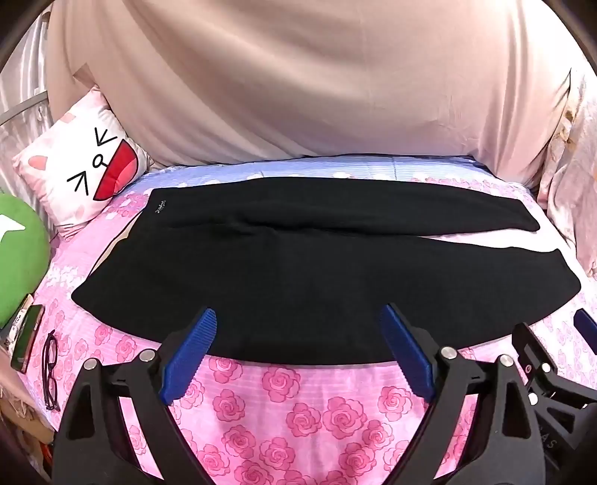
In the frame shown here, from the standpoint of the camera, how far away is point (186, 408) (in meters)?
0.160

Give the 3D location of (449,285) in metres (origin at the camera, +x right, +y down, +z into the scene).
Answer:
(0.198, 0.056, 0.248)

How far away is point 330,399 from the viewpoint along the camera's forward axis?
17.2cm

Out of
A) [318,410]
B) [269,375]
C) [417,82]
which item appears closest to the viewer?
[318,410]

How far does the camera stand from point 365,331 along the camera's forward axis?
0.716ft

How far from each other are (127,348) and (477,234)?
56.5 centimetres

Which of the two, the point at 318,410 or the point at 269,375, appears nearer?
the point at 318,410

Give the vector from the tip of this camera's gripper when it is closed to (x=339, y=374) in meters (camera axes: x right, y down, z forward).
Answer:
(0.041, 0.090, 0.059)

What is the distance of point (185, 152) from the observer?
54.7 cm

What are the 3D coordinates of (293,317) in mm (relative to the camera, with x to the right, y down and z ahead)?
(-4, 80, 237)

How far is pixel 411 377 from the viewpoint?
0.241ft

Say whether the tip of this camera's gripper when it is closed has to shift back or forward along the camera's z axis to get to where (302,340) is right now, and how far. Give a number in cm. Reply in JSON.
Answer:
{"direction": "forward", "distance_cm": 8.7}

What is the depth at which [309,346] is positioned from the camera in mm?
212

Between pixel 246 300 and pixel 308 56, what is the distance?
41.9 centimetres

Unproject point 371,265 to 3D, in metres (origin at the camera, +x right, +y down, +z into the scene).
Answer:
(0.096, 0.029, 0.283)

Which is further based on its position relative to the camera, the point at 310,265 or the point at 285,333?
the point at 310,265

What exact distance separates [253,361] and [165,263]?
205 millimetres

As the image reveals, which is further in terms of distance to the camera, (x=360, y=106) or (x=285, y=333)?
(x=360, y=106)

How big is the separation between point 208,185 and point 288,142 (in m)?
0.210

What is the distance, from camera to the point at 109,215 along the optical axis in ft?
1.477

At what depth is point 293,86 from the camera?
1.184 ft

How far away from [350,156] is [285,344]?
0.485m

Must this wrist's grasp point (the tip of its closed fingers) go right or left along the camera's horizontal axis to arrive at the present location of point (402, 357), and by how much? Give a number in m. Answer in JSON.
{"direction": "right", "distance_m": 0.048}

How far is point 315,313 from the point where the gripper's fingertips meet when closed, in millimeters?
118

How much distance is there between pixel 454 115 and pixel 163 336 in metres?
0.665

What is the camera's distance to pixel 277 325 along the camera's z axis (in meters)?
0.232

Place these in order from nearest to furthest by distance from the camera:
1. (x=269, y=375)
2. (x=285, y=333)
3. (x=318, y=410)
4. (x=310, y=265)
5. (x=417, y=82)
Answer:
(x=318, y=410), (x=269, y=375), (x=285, y=333), (x=310, y=265), (x=417, y=82)
